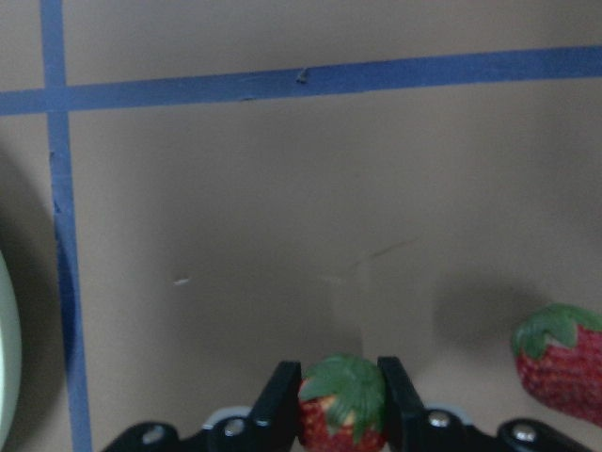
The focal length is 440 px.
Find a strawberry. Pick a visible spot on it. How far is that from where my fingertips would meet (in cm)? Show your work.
Where the fingertips would meet: at (335, 384), depth ≈ 16.0 cm
Strawberry: at (341, 393), depth ≈ 13.7 cm
Ahead = object depth − fingertip depth = 13.7 − 16.0 = -2.3 cm
Right of the fingertips ≈ 0.0 cm
Down from the fingertips ≈ -0.6 cm
Total distance = √(ahead² + right² + down²) = √((-2.3)² + 0.0² + (-0.6)²) = 2.4 cm
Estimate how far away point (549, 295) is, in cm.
14.8
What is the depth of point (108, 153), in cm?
17.1
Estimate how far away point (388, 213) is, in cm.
15.4
